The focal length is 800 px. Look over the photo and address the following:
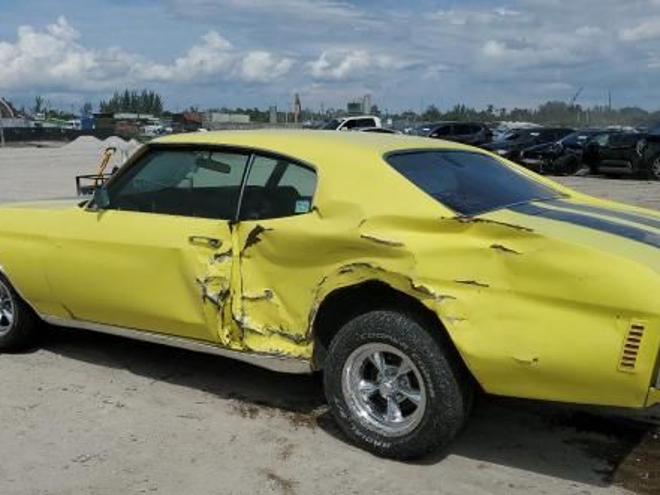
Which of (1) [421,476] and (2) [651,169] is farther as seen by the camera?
(2) [651,169]

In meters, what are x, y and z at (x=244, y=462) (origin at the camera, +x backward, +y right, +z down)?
(-3.80, -0.41, 1.04)

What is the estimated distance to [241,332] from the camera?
422cm

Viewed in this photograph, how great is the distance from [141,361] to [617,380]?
3246 millimetres

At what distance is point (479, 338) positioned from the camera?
3.41m

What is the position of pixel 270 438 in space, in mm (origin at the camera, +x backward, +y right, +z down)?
(-4079, -310, 990)

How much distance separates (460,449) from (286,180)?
1644mm

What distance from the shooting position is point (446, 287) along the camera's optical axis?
3.50 metres

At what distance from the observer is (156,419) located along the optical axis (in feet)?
14.2

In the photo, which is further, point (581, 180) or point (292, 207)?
point (581, 180)

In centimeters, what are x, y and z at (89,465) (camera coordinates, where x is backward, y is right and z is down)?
(-377, -116, 105)

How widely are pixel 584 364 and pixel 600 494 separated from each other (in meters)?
0.72

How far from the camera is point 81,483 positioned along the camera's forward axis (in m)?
3.59

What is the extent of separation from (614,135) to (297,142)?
64.1 ft

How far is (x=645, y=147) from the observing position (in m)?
21.0

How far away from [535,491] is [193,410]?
1929 mm

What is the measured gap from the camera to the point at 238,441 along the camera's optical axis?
4.04 metres

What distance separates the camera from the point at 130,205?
4725 millimetres

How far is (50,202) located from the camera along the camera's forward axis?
5490 mm

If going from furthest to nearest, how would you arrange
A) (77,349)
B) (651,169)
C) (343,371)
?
1. (651,169)
2. (77,349)
3. (343,371)

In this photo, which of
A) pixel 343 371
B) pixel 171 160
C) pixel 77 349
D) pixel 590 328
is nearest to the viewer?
pixel 590 328

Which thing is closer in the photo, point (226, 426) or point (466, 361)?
point (466, 361)

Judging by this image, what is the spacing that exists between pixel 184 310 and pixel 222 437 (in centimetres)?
74
